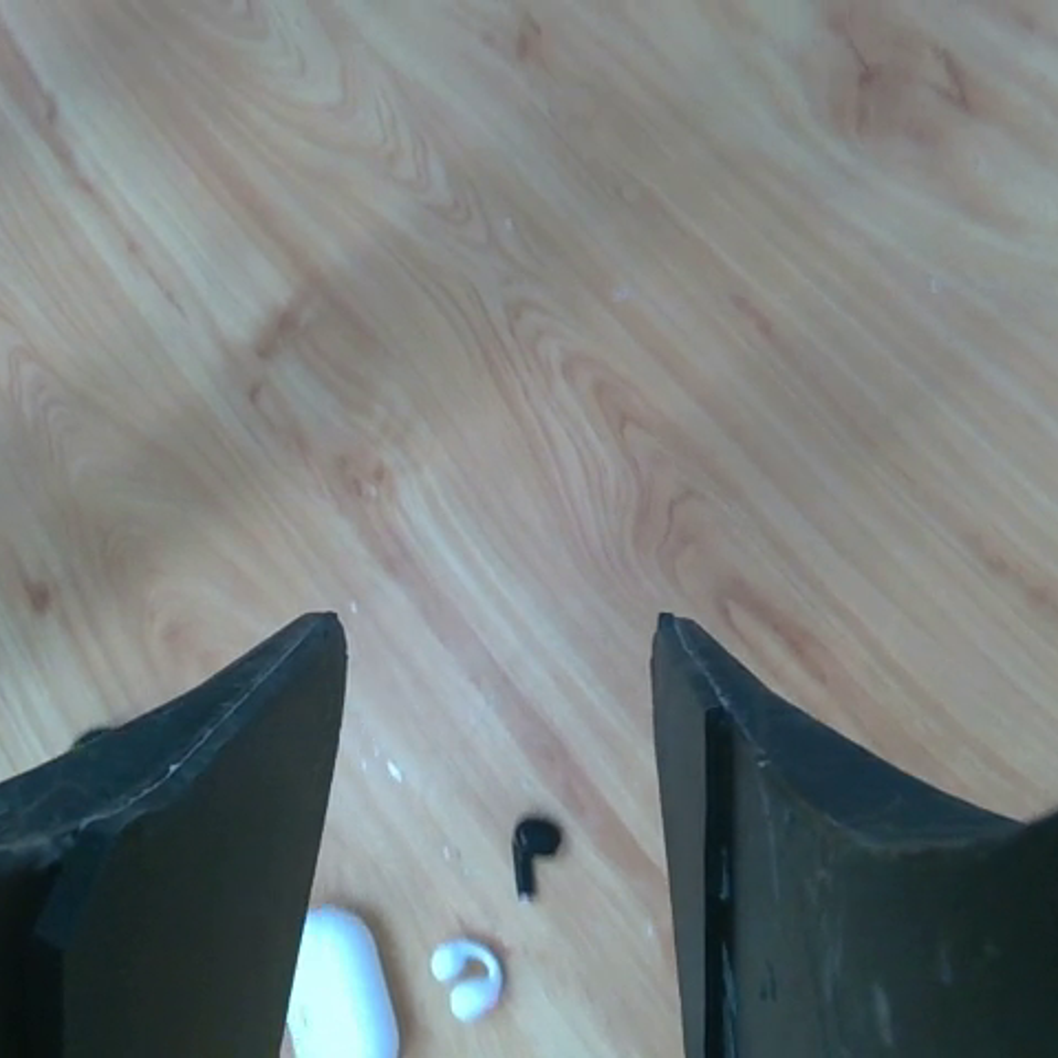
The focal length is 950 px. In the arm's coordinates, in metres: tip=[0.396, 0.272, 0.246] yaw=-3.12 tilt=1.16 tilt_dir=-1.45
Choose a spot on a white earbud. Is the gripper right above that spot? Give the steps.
White earbud: at (459, 953)
Spot straight below the gripper: (646, 728)
Gap right in the image ≈ -0.072 m
Gap up in the image ≈ -0.082 m
Image right, in the arm's axes = (cos(yaw), sin(yaw)) = (cos(-3.12), sin(-3.12)) = (-1.000, -0.022)
Image up, in the arm's axes = (-sin(yaw), cos(yaw)) = (0.022, -1.000)
Move = gap right × image right + gap up × image up = -0.072 × (-1.000, -0.022) + (-0.082) × (0.022, -1.000) = (0.070, 0.084) m
New position = tip + move = (0.396, 0.272) + (0.070, 0.084) = (0.466, 0.356) m
Distance to move = √(0.070² + 0.084²) = 0.109 m
Lined up (within 0.02 m)? 0.109 ≥ 0.02, so no
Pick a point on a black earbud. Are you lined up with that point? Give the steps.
Black earbud: at (536, 832)
Spot straight below the gripper: (646, 728)
Gap right in the image ≈ -0.042 m
Gap up in the image ≈ -0.038 m
Image right, in the arm's axes = (cos(yaw), sin(yaw)) = (cos(-3.12), sin(-3.12)) = (-1.000, -0.022)
Image up, in the arm's axes = (-sin(yaw), cos(yaw)) = (0.022, -1.000)
Move = gap right × image right + gap up × image up = -0.042 × (-1.000, -0.022) + (-0.038) × (0.022, -1.000) = (0.041, 0.039) m
New position = tip + move = (0.396, 0.272) + (0.041, 0.039) = (0.437, 0.311) m
Distance to move = √(0.041² + 0.039²) = 0.057 m
Lined up (within 0.02 m)? 0.057 ≥ 0.02, so no
